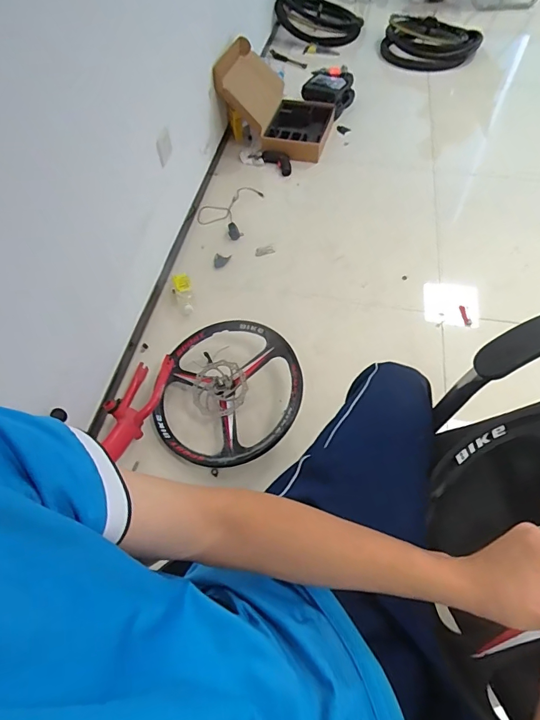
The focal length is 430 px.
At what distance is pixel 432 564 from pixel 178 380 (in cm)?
92.3

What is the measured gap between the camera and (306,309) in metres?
1.454

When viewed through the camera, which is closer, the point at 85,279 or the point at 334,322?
the point at 85,279

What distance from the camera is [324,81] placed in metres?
1.973

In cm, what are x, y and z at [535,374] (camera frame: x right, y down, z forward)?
(79.3, 4.4, 128.3)

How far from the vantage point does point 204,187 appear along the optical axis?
1.748 m

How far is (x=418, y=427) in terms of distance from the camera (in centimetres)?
61.1

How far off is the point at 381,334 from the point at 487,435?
85.7 cm

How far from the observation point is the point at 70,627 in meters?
0.238

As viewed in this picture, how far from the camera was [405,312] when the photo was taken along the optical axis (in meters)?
1.401

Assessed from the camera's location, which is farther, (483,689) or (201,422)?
(201,422)

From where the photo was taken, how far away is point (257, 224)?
1.656 metres

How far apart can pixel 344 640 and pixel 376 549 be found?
0.330 feet

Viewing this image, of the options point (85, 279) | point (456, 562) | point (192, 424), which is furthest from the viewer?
point (192, 424)

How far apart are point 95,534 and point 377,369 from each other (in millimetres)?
506

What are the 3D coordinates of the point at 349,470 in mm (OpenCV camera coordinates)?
(103, 144, 557)

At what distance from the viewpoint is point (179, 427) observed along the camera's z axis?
3.911ft

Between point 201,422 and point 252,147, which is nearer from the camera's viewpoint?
point 201,422

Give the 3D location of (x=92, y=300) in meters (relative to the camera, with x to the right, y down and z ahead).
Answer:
(-0.348, -0.116, 0.844)

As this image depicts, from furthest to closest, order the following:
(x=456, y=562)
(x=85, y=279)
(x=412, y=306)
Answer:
(x=412, y=306), (x=85, y=279), (x=456, y=562)

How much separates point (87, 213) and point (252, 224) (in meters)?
1.072

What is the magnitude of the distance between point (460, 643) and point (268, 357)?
2.533ft

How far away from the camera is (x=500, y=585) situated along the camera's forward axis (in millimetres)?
369
